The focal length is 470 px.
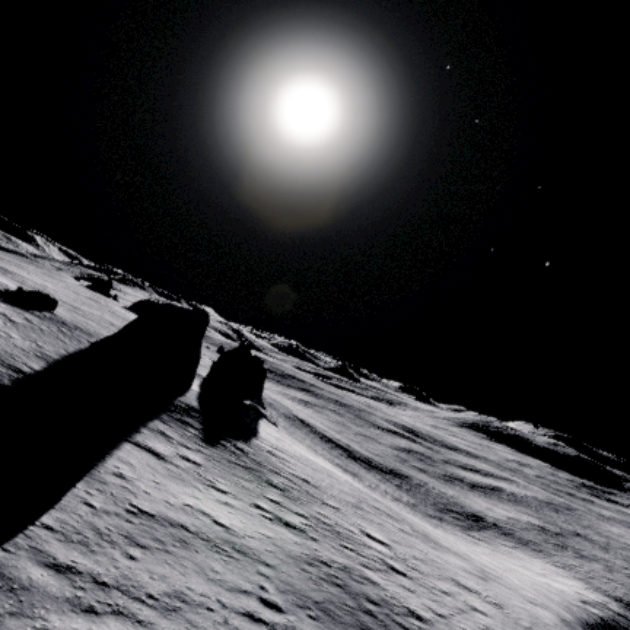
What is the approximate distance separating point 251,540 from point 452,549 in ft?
68.4

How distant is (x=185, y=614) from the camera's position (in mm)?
10316

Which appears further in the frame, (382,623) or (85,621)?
(382,623)

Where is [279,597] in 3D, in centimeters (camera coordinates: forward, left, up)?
(1290, 108, -825)

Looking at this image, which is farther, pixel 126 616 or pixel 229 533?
pixel 229 533

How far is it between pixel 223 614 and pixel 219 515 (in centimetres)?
547

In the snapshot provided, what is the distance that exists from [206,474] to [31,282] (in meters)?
45.5

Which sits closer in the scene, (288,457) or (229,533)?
(229,533)

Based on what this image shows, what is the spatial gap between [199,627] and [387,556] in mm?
12486

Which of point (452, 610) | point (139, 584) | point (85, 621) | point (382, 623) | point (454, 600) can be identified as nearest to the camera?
point (85, 621)

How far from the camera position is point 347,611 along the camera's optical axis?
45.8 ft

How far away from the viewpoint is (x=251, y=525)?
16706 millimetres

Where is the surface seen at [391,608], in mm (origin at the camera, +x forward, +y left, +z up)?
(15496, -2554, -10106)

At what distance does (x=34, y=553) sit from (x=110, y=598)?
6.79ft

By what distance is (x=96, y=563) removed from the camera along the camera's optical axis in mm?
10589

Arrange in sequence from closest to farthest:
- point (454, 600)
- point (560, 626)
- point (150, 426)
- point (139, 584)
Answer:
point (139, 584) → point (454, 600) → point (150, 426) → point (560, 626)

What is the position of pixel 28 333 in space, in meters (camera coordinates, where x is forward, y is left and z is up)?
(27.13, 17.67, -1.23)

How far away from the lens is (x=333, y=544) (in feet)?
61.3

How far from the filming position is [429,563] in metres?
22.9

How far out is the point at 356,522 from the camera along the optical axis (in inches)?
924

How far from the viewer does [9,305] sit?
31.7 meters

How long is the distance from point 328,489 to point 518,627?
1161cm

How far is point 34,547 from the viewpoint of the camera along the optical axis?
10.0 meters
